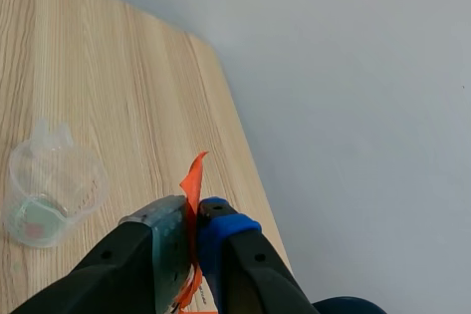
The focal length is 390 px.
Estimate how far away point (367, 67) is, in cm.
84.8
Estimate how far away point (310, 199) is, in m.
1.090
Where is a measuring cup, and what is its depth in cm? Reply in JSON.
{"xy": [59, 183], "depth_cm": 43.5}
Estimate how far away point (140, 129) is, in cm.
60.8
